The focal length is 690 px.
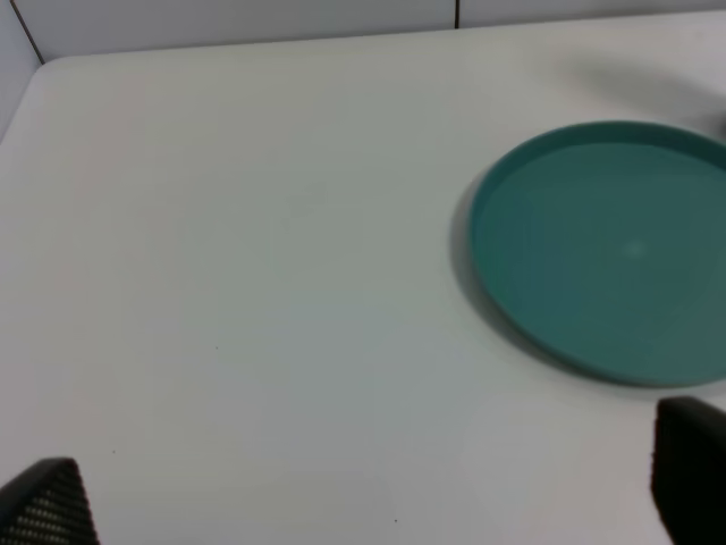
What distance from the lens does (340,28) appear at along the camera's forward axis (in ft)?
2.27

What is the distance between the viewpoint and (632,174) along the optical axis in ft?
1.75

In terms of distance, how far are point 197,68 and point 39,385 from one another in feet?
1.16

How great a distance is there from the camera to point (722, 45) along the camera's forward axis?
63.8cm

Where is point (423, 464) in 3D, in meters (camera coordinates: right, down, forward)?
(0.036, 0.114, 0.399)

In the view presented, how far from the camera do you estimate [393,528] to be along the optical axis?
1.235 ft

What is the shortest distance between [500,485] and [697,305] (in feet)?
0.60

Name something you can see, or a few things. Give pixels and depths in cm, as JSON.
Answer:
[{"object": "green plate", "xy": [613, 251], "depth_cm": 48.7}]

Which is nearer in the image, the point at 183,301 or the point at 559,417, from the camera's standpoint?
the point at 559,417

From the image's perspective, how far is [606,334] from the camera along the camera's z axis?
444mm

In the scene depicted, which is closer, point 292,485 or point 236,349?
point 292,485

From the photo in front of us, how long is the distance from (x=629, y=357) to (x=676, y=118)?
25.0cm

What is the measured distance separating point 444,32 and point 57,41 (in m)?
0.39

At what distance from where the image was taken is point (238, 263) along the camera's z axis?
0.51 meters

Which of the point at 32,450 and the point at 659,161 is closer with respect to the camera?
the point at 32,450

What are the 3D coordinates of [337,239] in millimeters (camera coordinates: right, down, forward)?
(-18, -21, 518)

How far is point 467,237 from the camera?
48.5 cm

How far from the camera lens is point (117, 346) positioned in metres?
0.47
